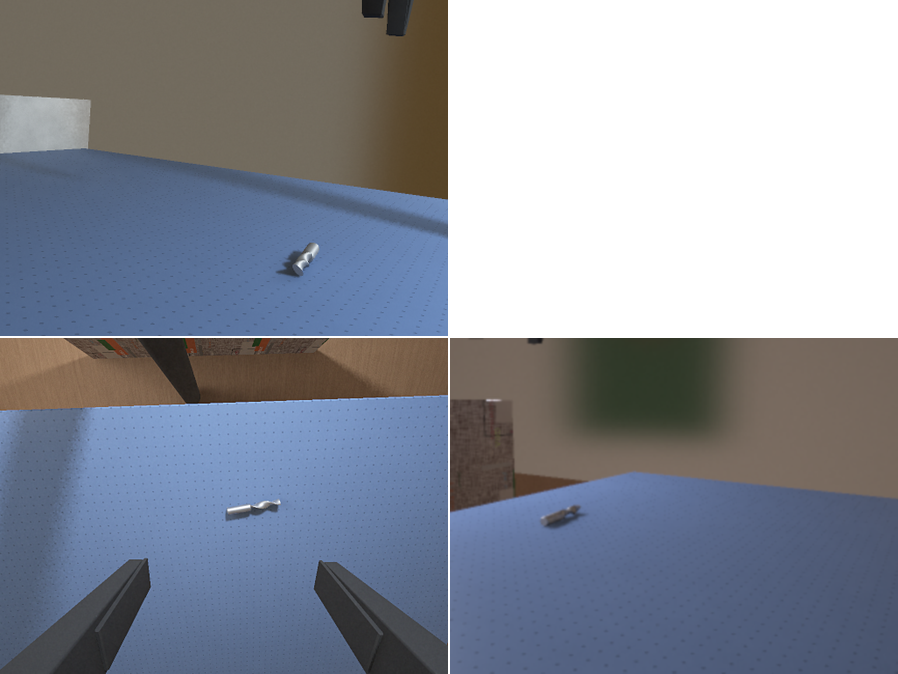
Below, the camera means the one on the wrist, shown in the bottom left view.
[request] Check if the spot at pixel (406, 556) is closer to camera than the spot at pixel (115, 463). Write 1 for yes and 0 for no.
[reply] 0
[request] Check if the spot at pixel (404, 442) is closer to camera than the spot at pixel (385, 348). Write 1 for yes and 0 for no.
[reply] 1
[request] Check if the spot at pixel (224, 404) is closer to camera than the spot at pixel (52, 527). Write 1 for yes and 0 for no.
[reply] 1
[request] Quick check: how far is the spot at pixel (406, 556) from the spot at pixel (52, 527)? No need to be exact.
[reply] Approximately 63 centimeters.
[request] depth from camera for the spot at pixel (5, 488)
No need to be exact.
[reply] Approximately 30 centimeters.
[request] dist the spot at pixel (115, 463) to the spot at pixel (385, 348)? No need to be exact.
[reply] Approximately 140 centimeters.
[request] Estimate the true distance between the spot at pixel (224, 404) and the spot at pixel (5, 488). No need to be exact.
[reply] Approximately 36 centimeters.
